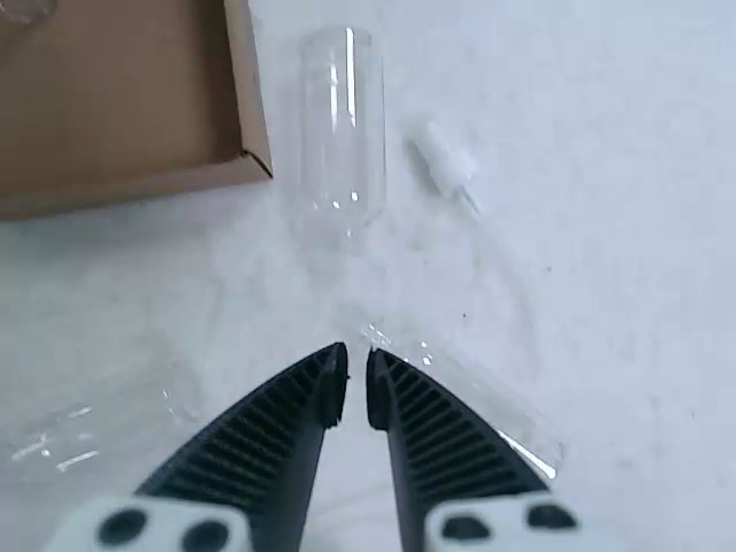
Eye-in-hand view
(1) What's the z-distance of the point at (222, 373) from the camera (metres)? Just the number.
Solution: 0.271
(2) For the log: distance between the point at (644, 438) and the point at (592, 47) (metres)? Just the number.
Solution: 0.210
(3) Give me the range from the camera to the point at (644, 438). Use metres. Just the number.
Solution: 0.276
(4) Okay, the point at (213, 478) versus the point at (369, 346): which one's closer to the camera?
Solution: point at (213, 478)
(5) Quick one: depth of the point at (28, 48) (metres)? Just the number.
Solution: 0.277
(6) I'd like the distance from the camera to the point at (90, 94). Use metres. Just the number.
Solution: 0.273
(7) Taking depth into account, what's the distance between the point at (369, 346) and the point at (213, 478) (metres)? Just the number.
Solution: 0.188
